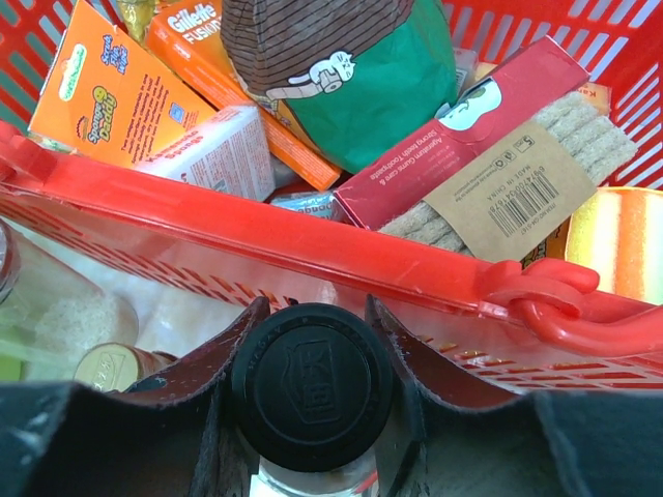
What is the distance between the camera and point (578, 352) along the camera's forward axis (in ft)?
0.291

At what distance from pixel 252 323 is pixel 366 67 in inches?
7.41

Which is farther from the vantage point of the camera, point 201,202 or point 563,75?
point 563,75

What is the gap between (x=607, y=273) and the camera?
0.681 feet

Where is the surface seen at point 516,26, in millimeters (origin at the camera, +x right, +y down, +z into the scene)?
(150, -183, 325)

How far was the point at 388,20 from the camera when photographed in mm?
236

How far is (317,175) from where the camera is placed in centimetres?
32.0

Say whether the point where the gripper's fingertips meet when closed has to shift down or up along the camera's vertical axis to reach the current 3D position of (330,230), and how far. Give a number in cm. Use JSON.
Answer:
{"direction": "up", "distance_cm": 2.6}

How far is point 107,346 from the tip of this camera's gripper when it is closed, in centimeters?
9.9

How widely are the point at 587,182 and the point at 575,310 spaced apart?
0.143 meters

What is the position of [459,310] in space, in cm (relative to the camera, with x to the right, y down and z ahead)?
(3.2, 1.5, 10.1)

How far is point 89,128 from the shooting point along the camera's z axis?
204 millimetres

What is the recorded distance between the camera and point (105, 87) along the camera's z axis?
0.207 m

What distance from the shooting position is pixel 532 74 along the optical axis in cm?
26.3

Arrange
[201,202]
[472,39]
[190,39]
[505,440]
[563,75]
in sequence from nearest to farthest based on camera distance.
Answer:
1. [505,440]
2. [201,202]
3. [563,75]
4. [190,39]
5. [472,39]

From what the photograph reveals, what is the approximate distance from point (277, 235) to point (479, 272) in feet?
0.169

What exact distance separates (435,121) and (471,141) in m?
0.026

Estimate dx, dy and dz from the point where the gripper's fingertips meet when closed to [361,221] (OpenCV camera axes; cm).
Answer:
(2.1, -3.9, 9.4)

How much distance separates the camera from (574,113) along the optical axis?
8.27 inches

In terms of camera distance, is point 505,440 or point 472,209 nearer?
point 505,440

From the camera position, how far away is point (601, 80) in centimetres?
34.2

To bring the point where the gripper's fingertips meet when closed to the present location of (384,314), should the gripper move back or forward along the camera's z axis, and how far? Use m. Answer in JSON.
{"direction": "back", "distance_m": 0.029}

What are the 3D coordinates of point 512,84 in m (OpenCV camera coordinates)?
(0.118, -0.109, 0.262)

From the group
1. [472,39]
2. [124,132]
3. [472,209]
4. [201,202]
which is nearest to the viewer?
[201,202]

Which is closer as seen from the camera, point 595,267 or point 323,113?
point 595,267

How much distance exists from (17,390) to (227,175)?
250 mm

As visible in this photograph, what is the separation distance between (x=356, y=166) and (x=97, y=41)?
168 millimetres
